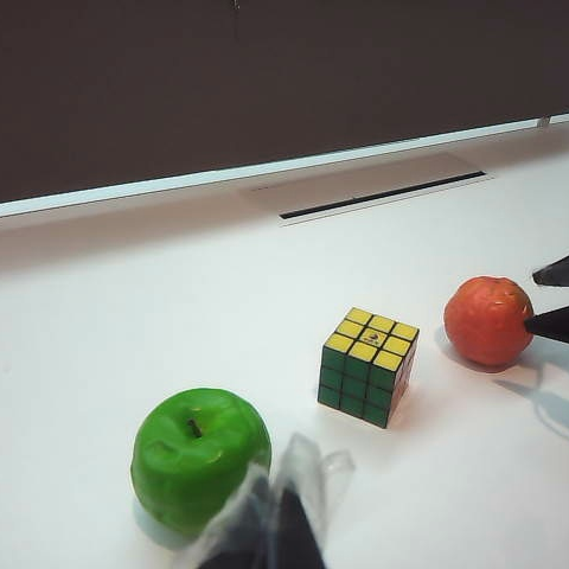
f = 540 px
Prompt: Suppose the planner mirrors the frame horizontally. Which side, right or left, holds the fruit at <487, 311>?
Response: left

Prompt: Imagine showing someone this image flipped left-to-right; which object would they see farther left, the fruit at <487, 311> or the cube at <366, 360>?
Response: the fruit

